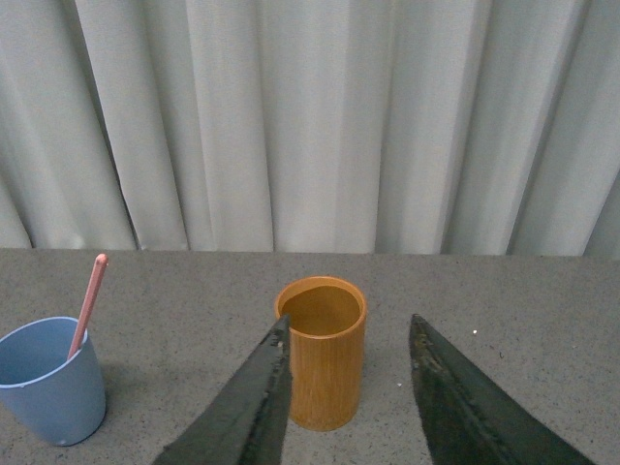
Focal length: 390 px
How long is a straight line from the fingertips to the blue cup?
That's about 322mm.
